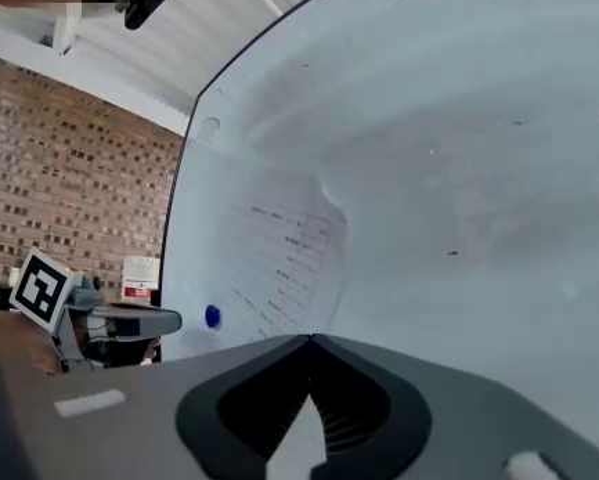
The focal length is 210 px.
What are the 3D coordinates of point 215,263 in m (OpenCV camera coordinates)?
(-0.113, 0.032, 0.271)

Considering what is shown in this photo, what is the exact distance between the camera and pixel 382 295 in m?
0.13

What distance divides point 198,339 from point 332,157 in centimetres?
30.1

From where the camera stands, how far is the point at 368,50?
0.16 m

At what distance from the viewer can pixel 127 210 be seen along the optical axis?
123.7 centimetres

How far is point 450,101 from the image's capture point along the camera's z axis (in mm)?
112

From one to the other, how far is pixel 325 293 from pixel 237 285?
0.12 meters

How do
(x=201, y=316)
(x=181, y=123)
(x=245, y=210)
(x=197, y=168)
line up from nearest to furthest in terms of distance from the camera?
(x=245, y=210) → (x=201, y=316) → (x=197, y=168) → (x=181, y=123)

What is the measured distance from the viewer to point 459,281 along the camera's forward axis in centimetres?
10.1

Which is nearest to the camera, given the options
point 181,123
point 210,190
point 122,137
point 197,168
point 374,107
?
point 374,107

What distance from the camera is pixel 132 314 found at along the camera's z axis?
186 mm

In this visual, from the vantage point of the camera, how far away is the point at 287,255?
7.46 inches

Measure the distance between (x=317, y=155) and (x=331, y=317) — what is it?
5.50 inches

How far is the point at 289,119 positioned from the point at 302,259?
159 mm

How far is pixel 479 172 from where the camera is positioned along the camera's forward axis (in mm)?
99

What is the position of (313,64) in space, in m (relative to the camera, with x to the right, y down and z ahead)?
(0.015, -0.214, 0.210)

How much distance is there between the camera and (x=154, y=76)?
1290 mm

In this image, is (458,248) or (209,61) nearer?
(458,248)

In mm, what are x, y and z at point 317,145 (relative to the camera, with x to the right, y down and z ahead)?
(16, -88, 186)

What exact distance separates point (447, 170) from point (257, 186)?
7.38 inches

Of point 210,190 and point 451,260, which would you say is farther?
point 210,190

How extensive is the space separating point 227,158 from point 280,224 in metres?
0.17
